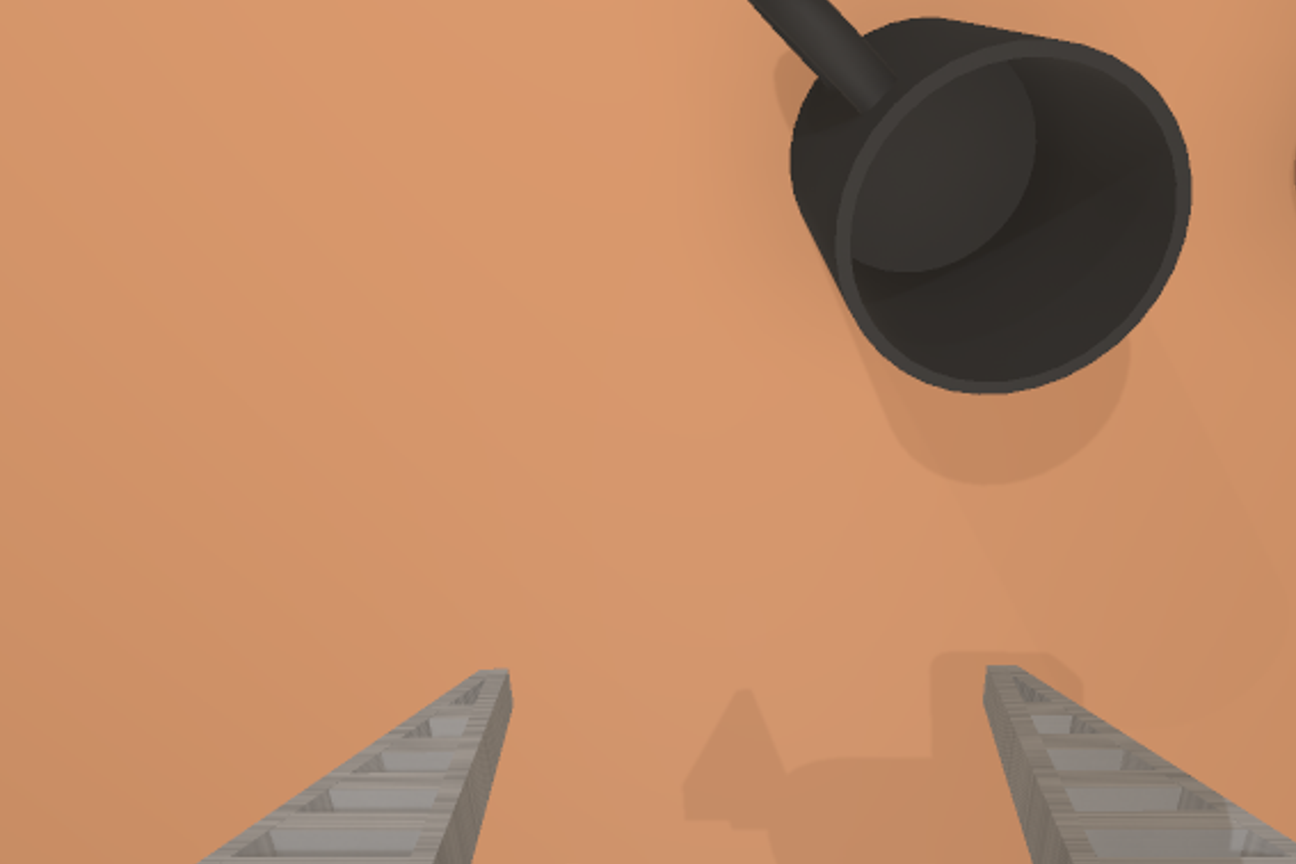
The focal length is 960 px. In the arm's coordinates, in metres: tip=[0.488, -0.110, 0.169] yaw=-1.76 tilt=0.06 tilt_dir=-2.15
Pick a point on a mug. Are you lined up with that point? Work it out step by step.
Mug: at (979, 188)
Spot straight below the gripper: (711, 334)
Error right in the picture ≈ 0.077 m
Error up in the picture ≈ 0.042 m
Picture right, in the arm's axes = (cos(yaw), sin(yaw)) = (cos(-1.76), sin(-1.76)) = (-0.188, -0.982)
Picture up, in the arm's axes = (-sin(yaw), cos(yaw)) = (0.982, -0.188)
Move = error right * picture right + error up * picture up = 0.077 * (-0.188, -0.982) + 0.042 * (0.982, -0.188) = (0.027, -0.084) m
Goal = tip + move = (0.488, -0.110) + (0.027, -0.084) = (0.515, -0.194) m
Length of the move = sqrt(0.027^2 + (-0.084)^2) = 0.088 m
Lined up (within 0.02 m)? 0.088 >= 0.02, so no
